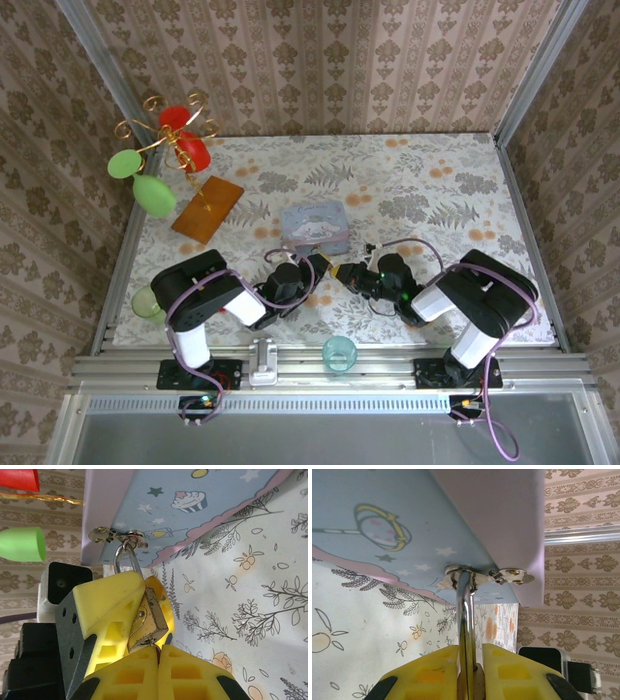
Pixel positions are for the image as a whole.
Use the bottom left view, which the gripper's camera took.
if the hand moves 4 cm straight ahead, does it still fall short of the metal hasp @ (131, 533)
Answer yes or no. Yes.
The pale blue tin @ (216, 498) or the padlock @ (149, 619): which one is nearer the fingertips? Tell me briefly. My pick is the padlock.
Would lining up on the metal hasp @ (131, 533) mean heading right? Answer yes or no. No.
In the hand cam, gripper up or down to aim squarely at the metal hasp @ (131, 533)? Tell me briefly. Should be up.
